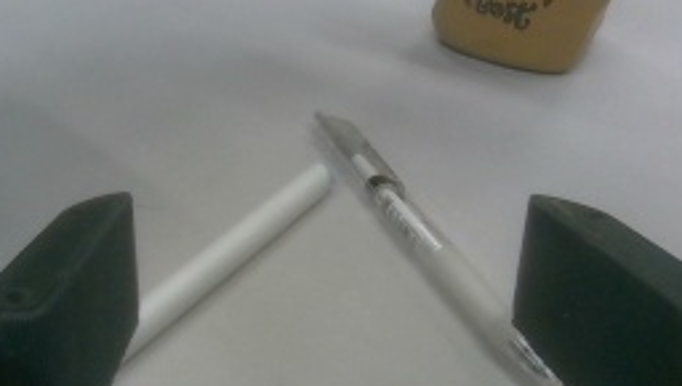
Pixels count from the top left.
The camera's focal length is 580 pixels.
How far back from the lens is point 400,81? 11.7 inches
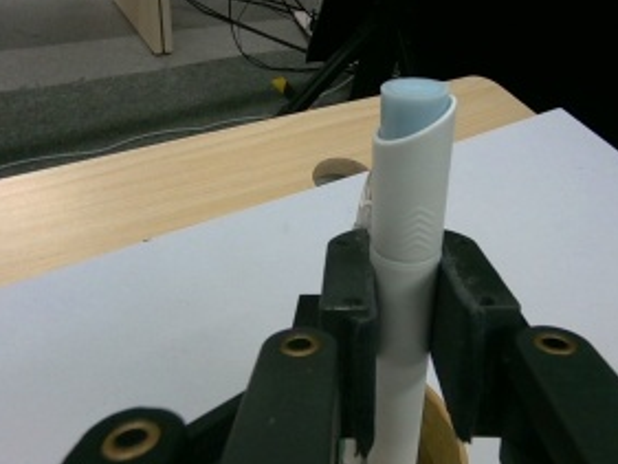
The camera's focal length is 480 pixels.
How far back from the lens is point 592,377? 2.4 inches
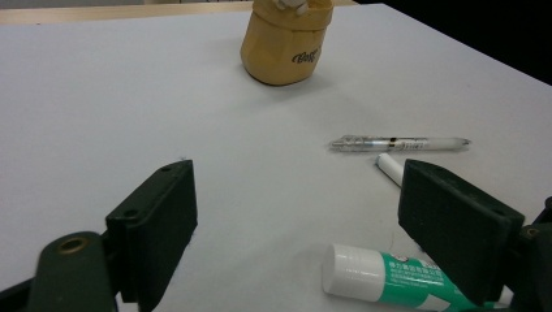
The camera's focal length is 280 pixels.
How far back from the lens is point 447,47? 18.9 inches
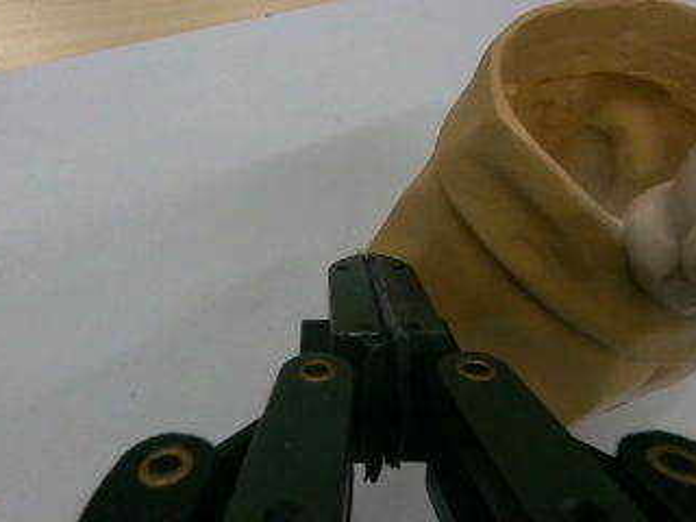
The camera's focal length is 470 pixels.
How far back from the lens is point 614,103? 4.8 inches
